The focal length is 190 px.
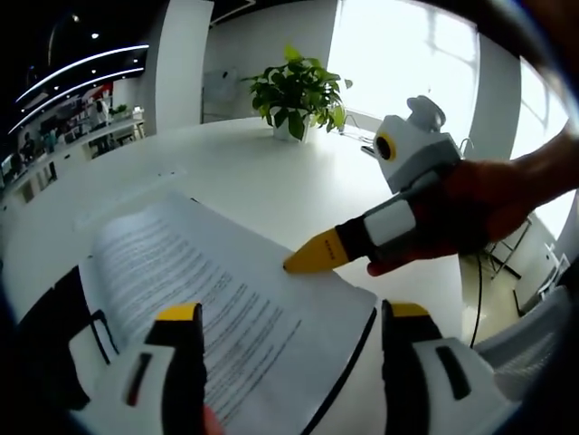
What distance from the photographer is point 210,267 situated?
0.181 metres

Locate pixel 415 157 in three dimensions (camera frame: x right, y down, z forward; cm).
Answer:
(9.9, -4.8, 12.4)

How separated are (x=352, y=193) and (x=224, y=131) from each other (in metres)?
0.629

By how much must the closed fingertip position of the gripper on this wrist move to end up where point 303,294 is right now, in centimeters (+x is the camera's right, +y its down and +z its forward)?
(0.7, 1.3, 5.3)

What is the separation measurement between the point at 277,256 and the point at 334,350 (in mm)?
116

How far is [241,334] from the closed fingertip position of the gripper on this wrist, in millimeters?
59

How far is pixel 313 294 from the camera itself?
168 millimetres

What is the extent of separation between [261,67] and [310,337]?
3.004 meters

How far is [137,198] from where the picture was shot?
27.3 cm

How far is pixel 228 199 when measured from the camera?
0.991ft

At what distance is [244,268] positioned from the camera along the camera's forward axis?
187 millimetres

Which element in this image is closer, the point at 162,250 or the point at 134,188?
the point at 162,250

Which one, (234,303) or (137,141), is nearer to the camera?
(234,303)

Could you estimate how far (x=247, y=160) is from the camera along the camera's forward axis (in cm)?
45.7

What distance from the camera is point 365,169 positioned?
20.67 inches

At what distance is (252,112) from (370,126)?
5.578 ft

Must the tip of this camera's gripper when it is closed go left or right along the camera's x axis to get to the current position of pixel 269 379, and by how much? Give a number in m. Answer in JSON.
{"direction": "left", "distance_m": 0.020}

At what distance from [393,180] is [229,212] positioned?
223 millimetres

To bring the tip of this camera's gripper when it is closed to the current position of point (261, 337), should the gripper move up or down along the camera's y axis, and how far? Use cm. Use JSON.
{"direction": "down", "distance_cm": 3.7}

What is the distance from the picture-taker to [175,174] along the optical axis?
36.1cm

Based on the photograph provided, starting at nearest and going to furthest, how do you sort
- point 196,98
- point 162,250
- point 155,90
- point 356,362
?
point 356,362, point 162,250, point 155,90, point 196,98

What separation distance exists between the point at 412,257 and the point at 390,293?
0.082 meters

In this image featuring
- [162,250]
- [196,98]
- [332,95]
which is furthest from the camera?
[196,98]

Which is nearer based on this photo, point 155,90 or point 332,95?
point 332,95

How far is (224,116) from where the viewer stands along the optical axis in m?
2.741

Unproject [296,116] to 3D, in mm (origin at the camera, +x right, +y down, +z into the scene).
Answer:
(14, -323, 551)

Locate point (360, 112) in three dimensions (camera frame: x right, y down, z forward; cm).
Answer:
(77.3, -118.0, 182.4)
